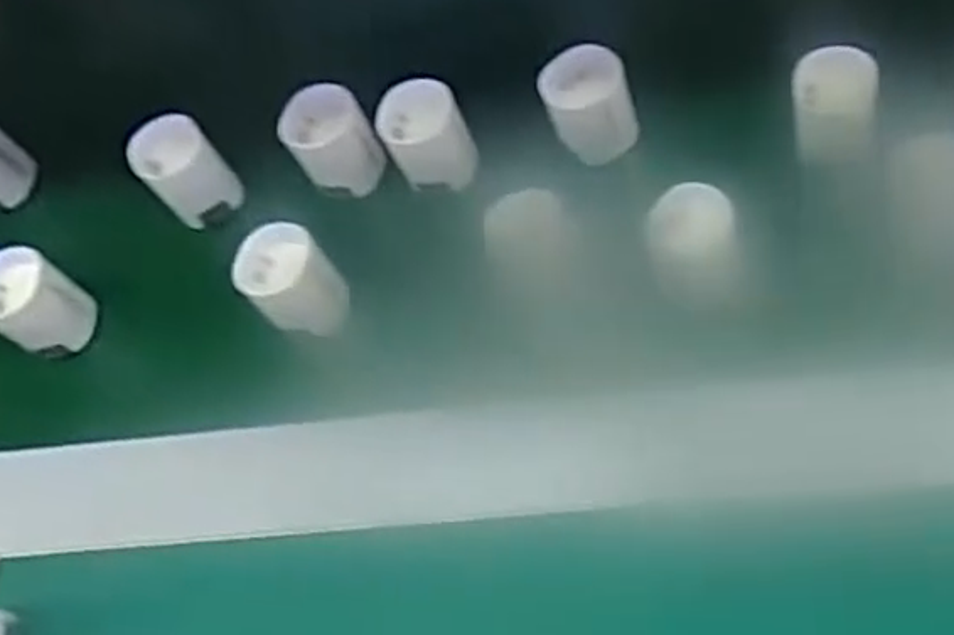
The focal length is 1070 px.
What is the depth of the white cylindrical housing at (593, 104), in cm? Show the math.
Edge pixels: (567, 49), (613, 161)
True size ≈ 4.6 cm
Apparent size = √((613 - 567)² + (161 - 49)²) = 121 px
Depth = focal length · true size / apparent size = 1070 · 4.6 / 121 = 40.7 cm
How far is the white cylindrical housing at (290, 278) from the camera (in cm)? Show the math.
Edge pixels: (247, 236), (342, 327)
True size ≈ 4.9 cm
Apparent size = √((342 - 247)² + (327 - 236)²) = 132 px
Depth = focal length · true size / apparent size = 1070 · 4.9 / 132 = 39.7 cm
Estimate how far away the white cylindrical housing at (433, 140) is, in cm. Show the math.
Edge pixels: (405, 80), (453, 190)
True size ≈ 4.6 cm
Apparent size = √((453 - 405)² + (190 - 80)²) = 120 px
Depth = focal length · true size / apparent size = 1070 · 4.6 / 120 = 41.0 cm
